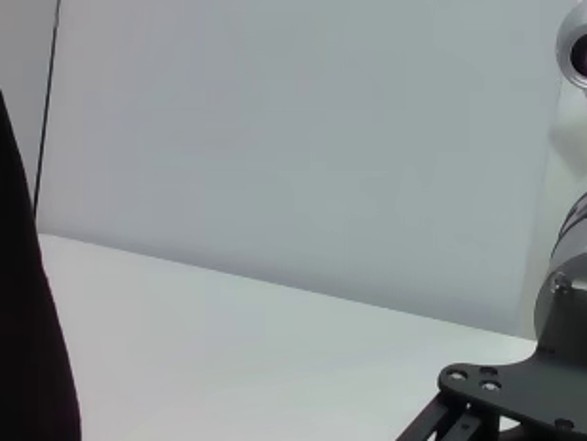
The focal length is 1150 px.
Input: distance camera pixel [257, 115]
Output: Estimated at 92.9 cm.
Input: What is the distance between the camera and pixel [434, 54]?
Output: About 90.3 cm from the camera.
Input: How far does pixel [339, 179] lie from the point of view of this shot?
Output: About 93.2 cm.
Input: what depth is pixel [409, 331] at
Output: 87.2 cm, roughly.
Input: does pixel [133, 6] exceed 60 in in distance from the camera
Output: Nope.
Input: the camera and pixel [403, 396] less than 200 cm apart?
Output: Yep.
